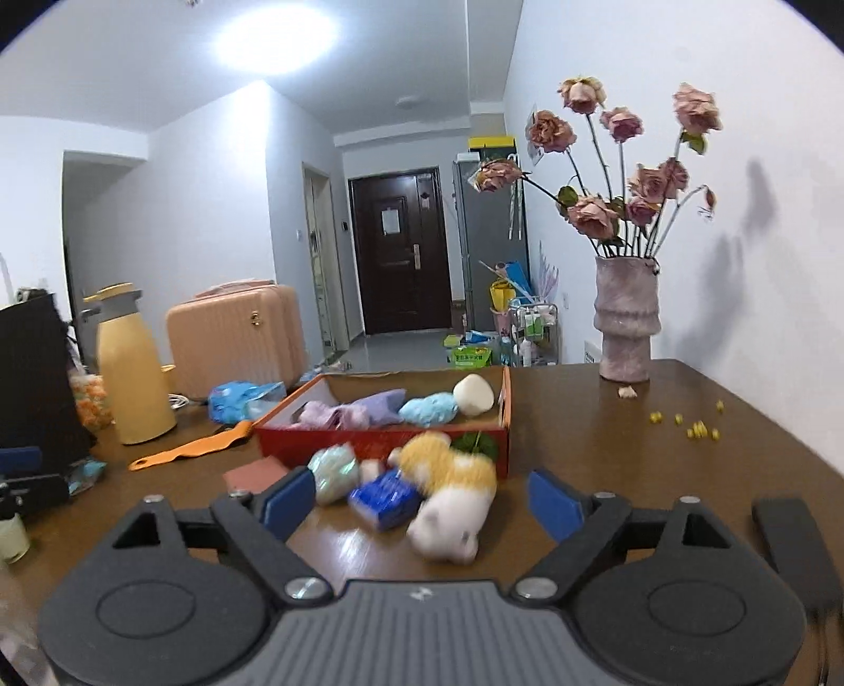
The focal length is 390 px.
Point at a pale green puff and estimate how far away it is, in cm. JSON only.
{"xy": [332, 472], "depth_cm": 41.4}
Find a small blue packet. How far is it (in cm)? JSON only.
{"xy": [387, 496], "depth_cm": 39.1}
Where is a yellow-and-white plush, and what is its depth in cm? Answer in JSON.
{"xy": [449, 496], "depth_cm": 34.1}
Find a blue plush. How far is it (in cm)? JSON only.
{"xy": [429, 409], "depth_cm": 58.2}
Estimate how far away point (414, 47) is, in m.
2.23
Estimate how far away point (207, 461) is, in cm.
54.6
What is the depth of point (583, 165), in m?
1.33
